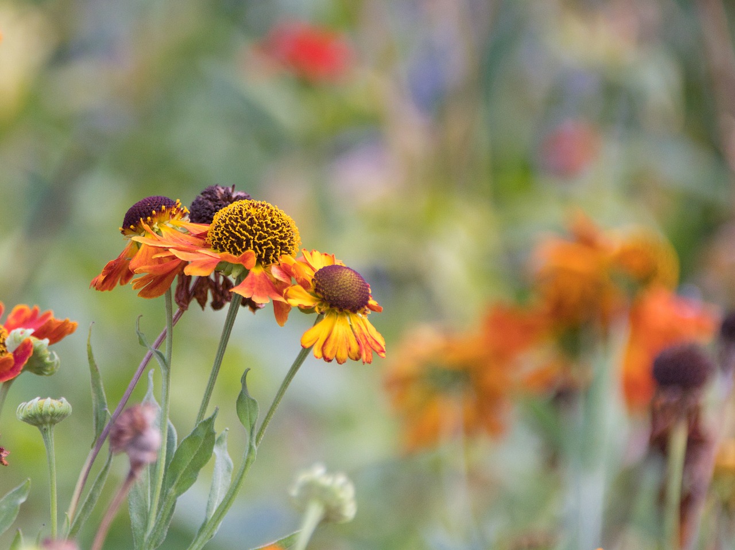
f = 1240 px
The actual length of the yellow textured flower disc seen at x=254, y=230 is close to 2.1 centimetres.
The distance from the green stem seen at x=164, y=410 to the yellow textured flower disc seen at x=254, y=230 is 5.1 centimetres.
